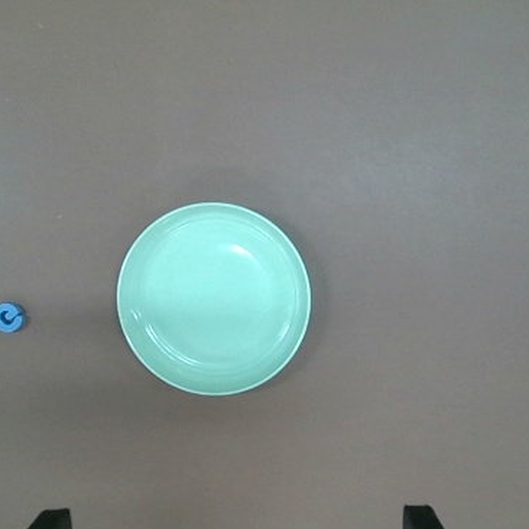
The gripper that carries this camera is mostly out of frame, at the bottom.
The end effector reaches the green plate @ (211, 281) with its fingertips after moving 0.05 m left, 0.04 m up and 0.43 m forward.
